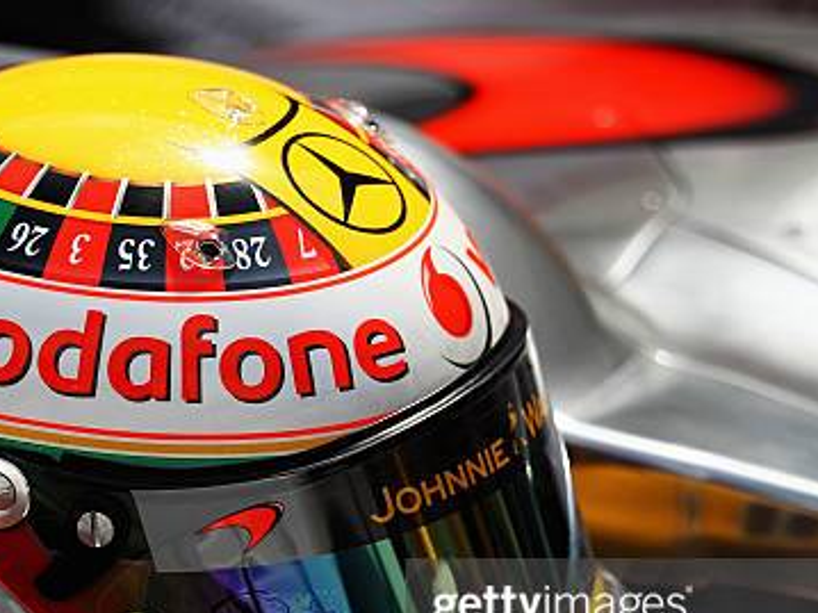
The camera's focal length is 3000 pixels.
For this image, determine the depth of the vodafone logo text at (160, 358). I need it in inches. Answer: 35.8in
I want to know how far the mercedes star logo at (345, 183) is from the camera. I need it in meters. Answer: 0.956m
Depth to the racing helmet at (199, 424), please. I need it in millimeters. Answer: 911mm
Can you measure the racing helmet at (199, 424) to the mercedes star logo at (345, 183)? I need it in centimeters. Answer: 10.1cm
